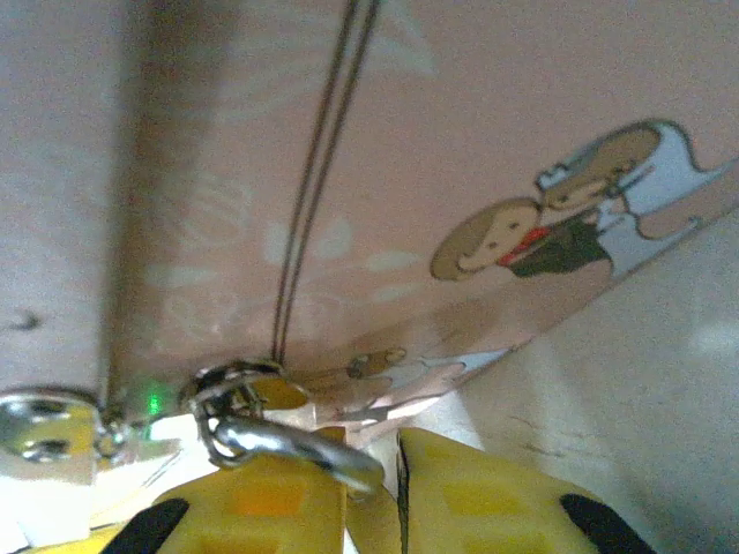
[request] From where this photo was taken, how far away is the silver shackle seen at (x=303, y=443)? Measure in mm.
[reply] Depth: 69mm.
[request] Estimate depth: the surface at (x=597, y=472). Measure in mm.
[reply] Estimated at 75mm.
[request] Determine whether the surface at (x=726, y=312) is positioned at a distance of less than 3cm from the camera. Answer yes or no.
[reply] no
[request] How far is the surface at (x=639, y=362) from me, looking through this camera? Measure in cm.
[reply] Roughly 7.0cm from the viewpoint.
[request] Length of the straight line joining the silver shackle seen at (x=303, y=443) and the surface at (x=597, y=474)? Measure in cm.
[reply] roughly 4.9cm
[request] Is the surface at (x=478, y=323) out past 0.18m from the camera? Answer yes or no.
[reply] no
